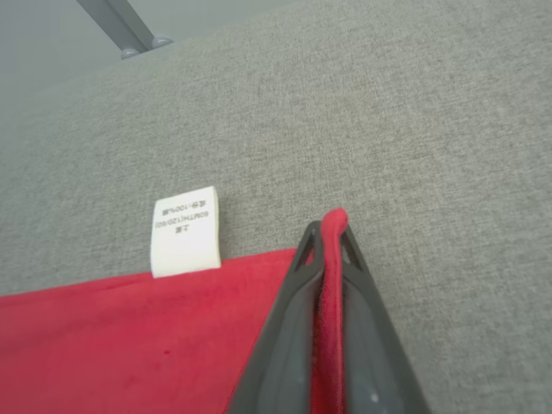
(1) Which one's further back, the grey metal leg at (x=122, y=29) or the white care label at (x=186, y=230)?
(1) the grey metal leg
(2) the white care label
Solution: (1) the grey metal leg
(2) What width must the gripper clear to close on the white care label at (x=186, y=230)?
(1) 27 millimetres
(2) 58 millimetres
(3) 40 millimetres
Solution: (1) 27 millimetres
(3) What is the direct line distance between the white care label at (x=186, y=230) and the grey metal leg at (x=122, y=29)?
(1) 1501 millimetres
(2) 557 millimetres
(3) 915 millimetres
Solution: (2) 557 millimetres
